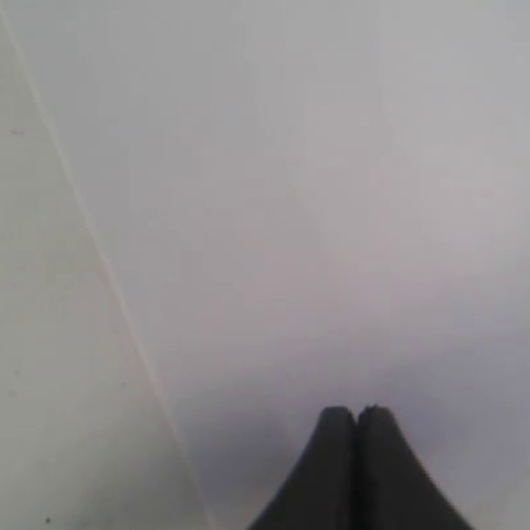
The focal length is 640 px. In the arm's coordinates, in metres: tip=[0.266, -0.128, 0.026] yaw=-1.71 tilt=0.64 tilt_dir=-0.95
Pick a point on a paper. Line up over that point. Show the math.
Paper: pixel (388, 197)
Going straight down, the gripper lands at: (325, 444)
Gap right in the picture ≈ 0.016 m
Gap up in the picture ≈ 0.053 m
Picture right, in the arm's axes = (cos(yaw), sin(yaw)) = (cos(-1.71), sin(-1.71)) = (-0.139, -0.990)
Picture up, in the arm's axes = (-sin(yaw), cos(yaw)) = (0.990, -0.139)
Move = gap right · picture right + gap up · picture up = 0.016 · (-0.139, -0.990) + 0.053 · (0.990, -0.139) = (0.050, -0.023) m
New position = tip + move = (0.266, -0.128) + (0.050, -0.023) = (0.316, -0.151) m
Length of the move = √(0.050² + (-0.023)²) = 0.055 m
Lined up before the move (within 0.02 m)? 0.055 ≥ 0.02, so no
